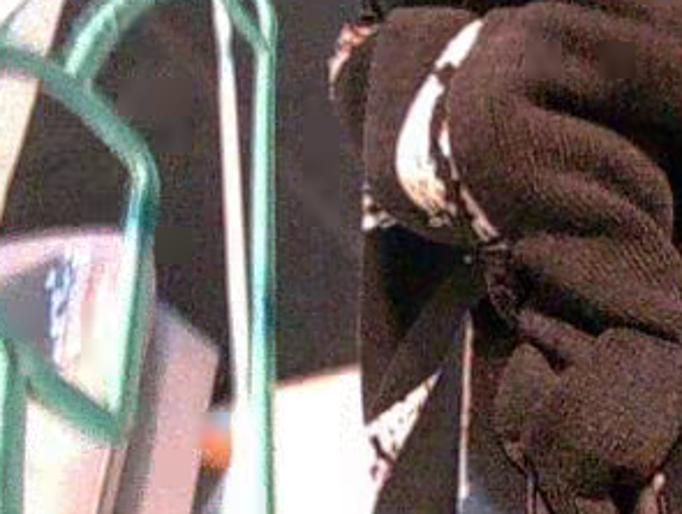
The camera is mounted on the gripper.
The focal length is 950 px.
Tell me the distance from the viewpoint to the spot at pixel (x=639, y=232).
73 mm.
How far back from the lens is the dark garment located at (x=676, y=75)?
75 mm.
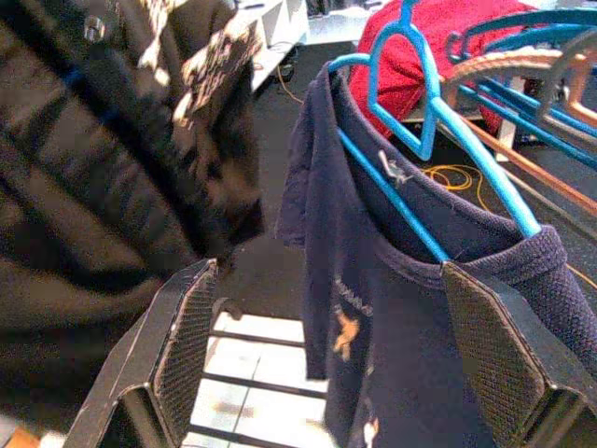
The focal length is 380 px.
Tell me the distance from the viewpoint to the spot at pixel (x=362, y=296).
305 mm.
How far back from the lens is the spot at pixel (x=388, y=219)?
244 mm.
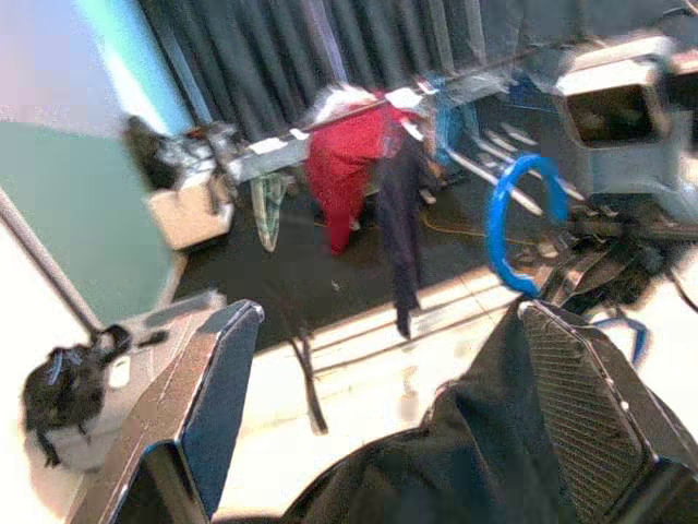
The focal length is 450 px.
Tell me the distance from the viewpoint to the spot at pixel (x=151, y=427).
70 mm.
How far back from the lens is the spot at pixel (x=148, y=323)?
1074 mm.
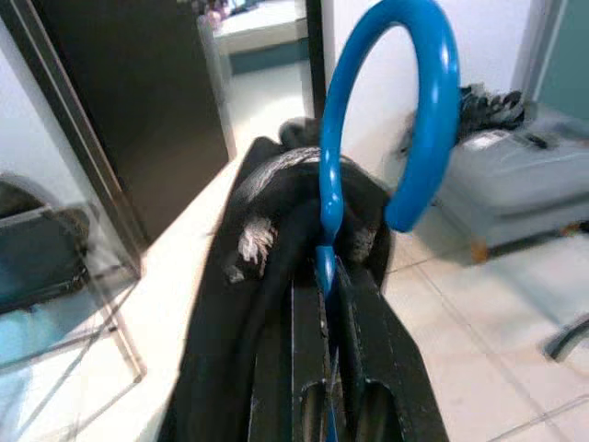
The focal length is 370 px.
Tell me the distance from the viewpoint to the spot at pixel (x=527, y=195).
874 mm.
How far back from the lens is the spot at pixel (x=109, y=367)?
1002 mm.
